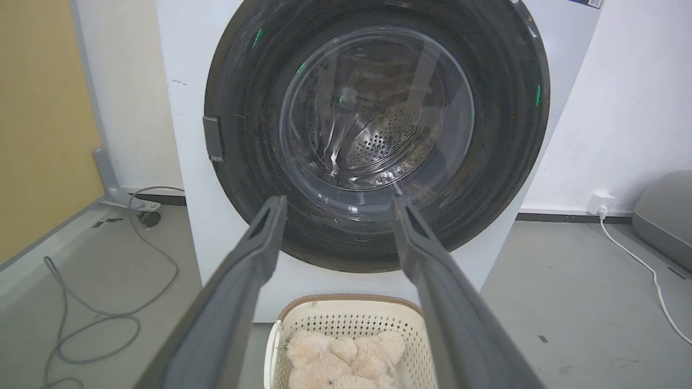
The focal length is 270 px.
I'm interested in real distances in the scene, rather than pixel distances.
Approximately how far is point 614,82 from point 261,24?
1274 mm

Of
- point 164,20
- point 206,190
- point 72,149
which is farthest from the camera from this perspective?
point 72,149

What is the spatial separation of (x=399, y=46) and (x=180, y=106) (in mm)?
321

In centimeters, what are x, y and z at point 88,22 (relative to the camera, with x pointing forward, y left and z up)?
(73.6, 77.1, 50.0)

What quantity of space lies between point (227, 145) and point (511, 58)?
1.312 feet

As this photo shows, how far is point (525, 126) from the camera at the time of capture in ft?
1.24

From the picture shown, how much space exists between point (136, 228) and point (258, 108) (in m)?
0.83

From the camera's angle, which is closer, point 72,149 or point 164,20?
point 164,20

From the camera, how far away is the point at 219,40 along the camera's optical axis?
0.32 metres

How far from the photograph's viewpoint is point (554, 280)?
2.842 feet

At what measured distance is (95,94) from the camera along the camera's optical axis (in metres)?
0.83

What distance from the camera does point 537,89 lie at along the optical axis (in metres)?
0.35

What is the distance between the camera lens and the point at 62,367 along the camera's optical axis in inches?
19.27

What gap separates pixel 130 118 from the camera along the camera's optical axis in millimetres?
875

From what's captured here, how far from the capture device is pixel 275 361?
414 mm

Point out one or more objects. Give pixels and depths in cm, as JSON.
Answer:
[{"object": "perforated steel drum", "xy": [386, 142], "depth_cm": 46.8}]

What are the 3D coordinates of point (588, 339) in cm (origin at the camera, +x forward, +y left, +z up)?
(67.1, -64.8, -40.5)
